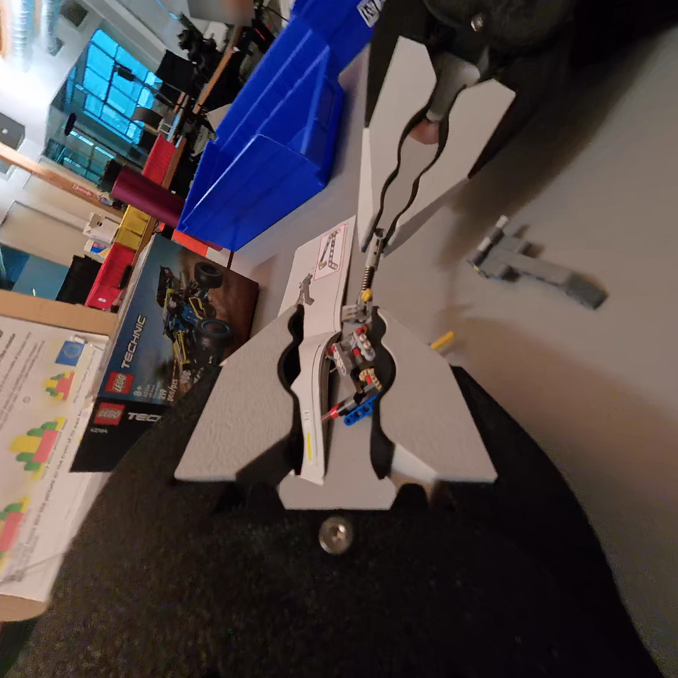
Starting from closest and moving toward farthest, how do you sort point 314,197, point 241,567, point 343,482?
point 241,567 < point 343,482 < point 314,197

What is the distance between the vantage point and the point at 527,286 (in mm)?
169

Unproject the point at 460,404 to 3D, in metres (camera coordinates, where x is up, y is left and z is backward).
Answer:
(-0.019, -0.035, -0.081)

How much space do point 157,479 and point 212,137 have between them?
5.09 metres

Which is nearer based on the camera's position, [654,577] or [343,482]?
[654,577]

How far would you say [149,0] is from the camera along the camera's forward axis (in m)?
4.48

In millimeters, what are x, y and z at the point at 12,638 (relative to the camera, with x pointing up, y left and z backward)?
(-1119, 1218, -1061)

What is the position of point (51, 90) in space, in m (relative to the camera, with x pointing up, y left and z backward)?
(4.314, 4.994, -4.939)

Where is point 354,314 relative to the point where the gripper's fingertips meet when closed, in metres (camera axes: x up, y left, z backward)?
(-0.001, -0.009, -0.007)

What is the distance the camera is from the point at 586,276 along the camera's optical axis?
0.15m

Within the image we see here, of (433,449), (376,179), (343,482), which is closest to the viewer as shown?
(433,449)

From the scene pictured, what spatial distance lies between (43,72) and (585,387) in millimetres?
8303

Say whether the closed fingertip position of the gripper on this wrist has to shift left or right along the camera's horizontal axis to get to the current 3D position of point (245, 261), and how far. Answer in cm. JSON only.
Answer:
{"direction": "left", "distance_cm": 16.6}

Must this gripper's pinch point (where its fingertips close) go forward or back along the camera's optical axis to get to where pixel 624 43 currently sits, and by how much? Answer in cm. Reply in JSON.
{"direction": "forward", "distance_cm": 2.0}

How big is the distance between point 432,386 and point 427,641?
2.26 inches

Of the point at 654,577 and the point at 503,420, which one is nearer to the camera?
the point at 503,420

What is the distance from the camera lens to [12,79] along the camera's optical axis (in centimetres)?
468.5

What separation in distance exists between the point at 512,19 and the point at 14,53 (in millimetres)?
8073

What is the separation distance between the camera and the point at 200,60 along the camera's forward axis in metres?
2.50

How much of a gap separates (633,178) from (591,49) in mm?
102

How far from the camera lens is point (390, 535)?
50mm

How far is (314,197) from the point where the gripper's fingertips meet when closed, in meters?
0.30

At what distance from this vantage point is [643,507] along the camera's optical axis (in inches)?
4.47

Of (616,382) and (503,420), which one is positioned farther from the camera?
(616,382)

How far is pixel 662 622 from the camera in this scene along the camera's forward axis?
10.3 cm

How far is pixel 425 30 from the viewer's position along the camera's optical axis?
0.456 feet

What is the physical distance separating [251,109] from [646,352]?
0.60 m
